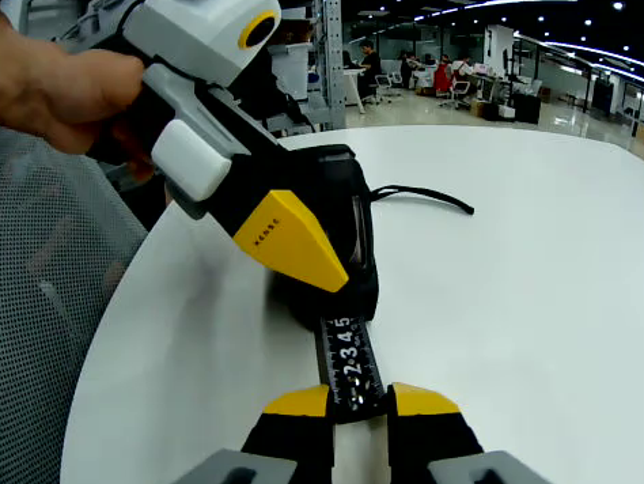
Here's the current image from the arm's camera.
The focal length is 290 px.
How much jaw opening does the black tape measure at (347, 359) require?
2.6 centimetres
